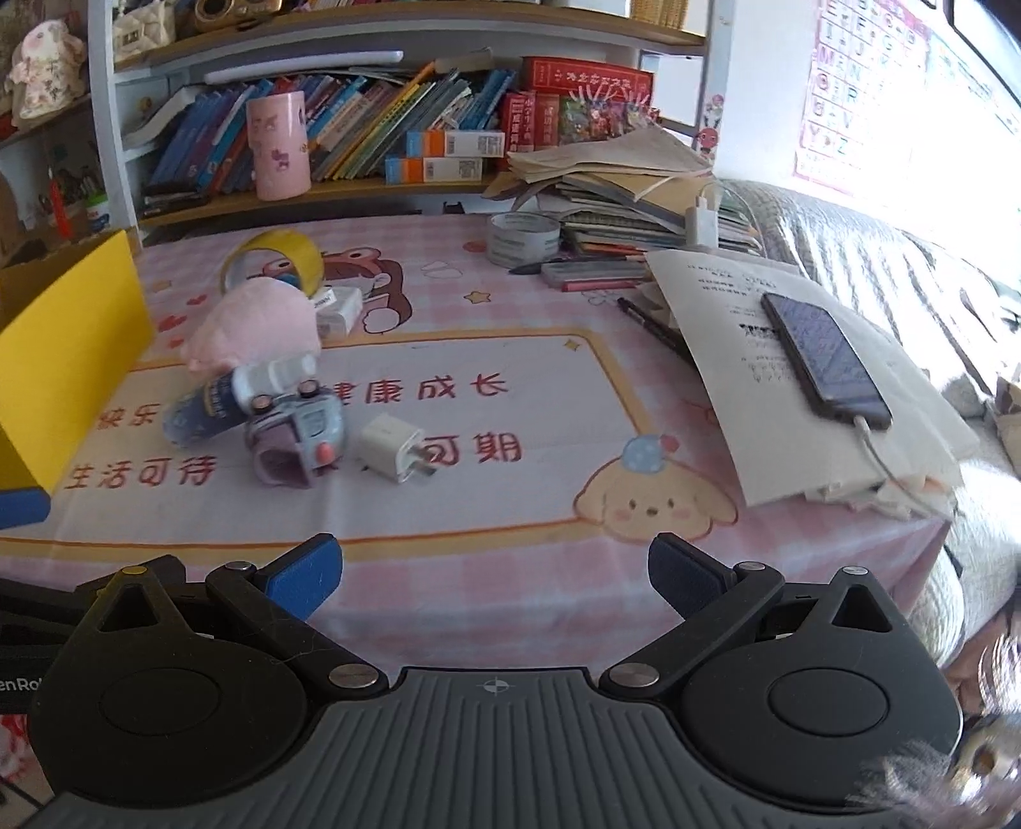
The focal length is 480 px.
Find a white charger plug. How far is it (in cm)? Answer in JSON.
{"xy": [393, 447], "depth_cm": 25.8}
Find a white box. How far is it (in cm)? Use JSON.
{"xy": [339, 310], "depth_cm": 36.7}
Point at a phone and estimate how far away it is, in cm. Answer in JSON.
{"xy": [824, 358], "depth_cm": 29.8}
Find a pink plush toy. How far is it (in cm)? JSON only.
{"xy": [256, 326], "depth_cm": 28.7}
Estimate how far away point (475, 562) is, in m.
0.235
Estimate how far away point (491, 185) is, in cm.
64.1
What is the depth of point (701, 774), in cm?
3.7
